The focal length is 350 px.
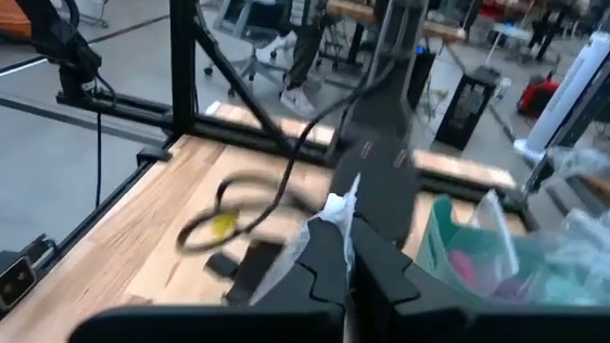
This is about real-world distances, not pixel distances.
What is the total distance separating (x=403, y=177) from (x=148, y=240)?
1.321 ft

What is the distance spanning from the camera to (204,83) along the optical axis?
2.69 meters

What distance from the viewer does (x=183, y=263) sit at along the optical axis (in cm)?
47.9

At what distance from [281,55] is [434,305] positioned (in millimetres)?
3339

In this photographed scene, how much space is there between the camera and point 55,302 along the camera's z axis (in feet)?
1.31

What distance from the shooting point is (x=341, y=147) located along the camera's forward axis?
323 mm

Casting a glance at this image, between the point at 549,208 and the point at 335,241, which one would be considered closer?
the point at 335,241

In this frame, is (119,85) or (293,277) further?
(119,85)

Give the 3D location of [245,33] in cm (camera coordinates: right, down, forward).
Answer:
(-44.1, -103.1, 263.1)

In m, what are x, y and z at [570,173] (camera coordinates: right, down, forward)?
(1.213, 0.008, 1.582)

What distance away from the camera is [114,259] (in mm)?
464

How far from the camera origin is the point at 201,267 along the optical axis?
47.9cm

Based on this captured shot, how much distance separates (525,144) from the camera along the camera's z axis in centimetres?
271.0

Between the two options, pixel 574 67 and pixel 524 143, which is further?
pixel 524 143

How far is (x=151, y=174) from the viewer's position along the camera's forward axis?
628mm

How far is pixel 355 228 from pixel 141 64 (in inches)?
126.86

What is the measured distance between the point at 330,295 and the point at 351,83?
3402mm
